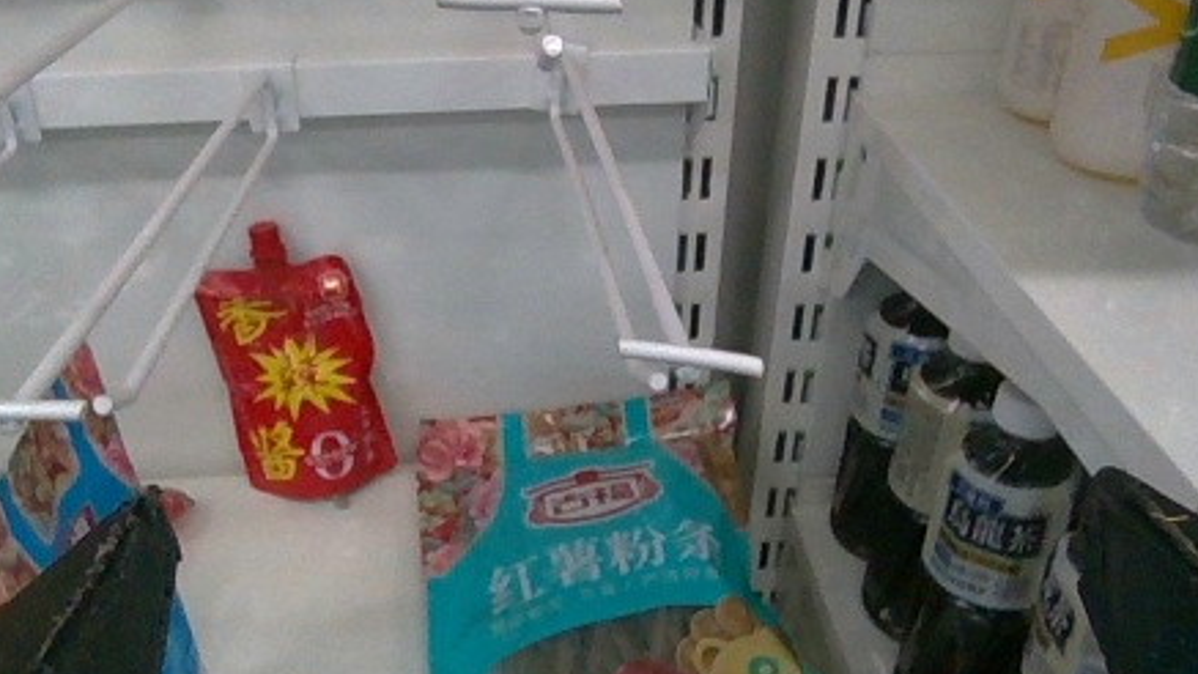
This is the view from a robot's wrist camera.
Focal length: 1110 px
To grasp the red pouch at pixel (286,324), the gripper must open about 0.090 metres.
The red pouch at pixel (286,324) appears at a camera distance of 0.647 metres.
